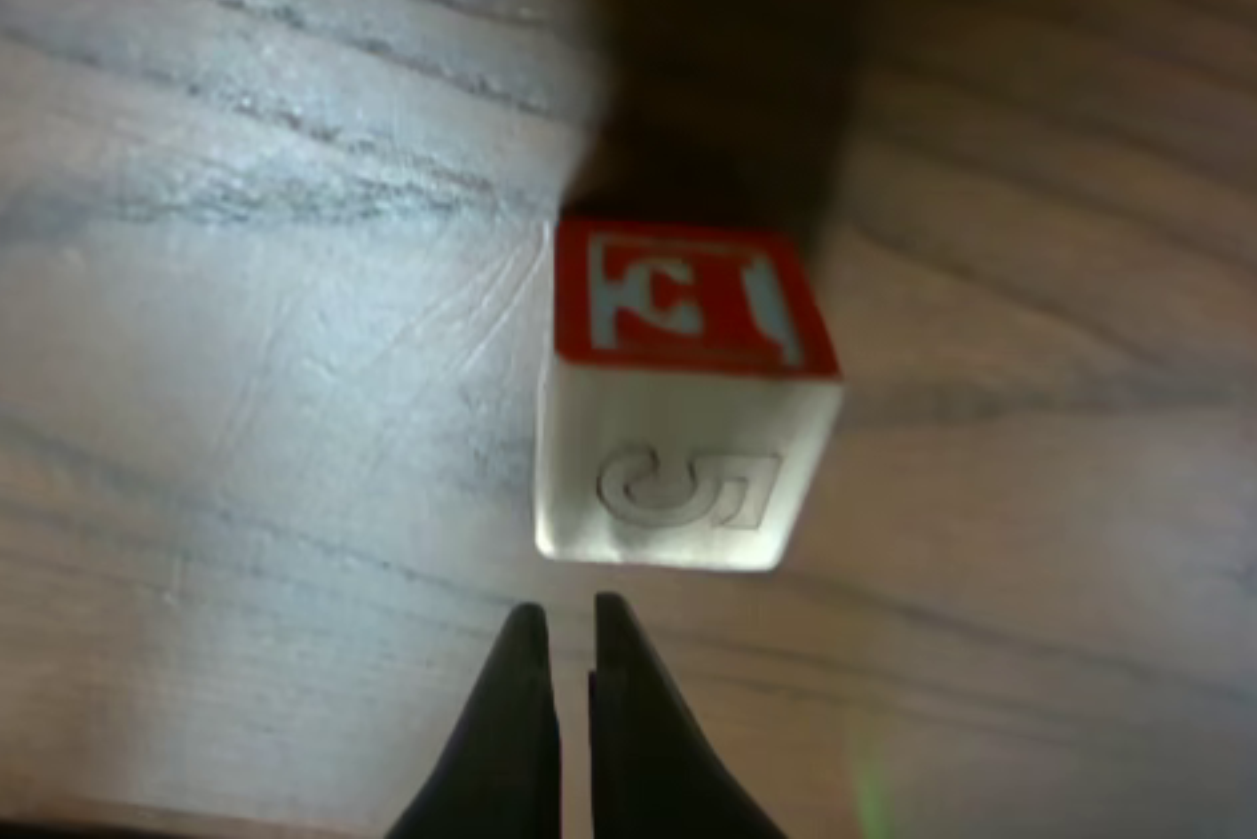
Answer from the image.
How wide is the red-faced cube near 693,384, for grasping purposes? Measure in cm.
~2.8 cm
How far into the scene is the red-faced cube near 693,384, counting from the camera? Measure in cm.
~8.0 cm
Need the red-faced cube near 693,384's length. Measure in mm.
~40 mm
